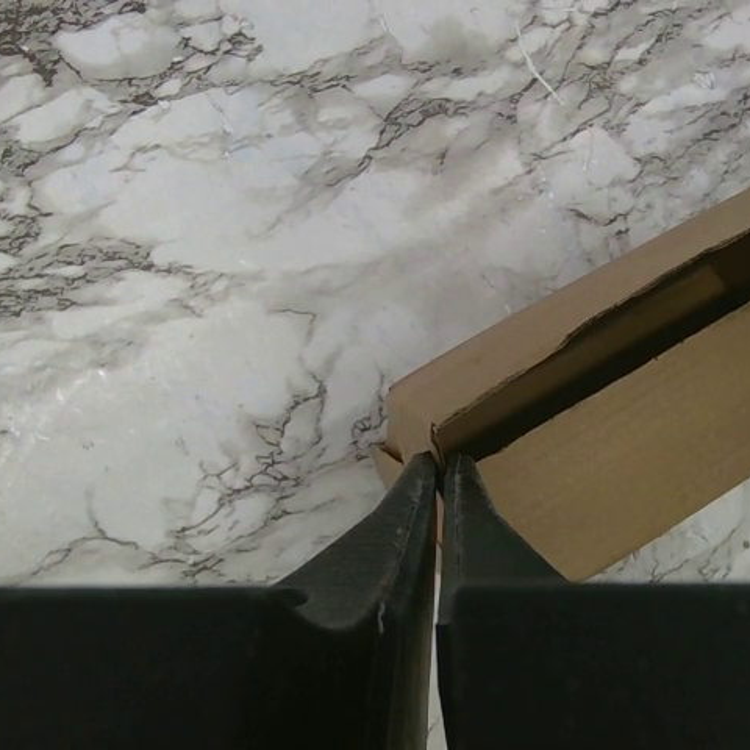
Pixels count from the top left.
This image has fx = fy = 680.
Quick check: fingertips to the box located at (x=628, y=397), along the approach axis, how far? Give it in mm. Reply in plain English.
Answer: Around 40 millimetres forward.
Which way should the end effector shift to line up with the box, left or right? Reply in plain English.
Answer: Easy: right.
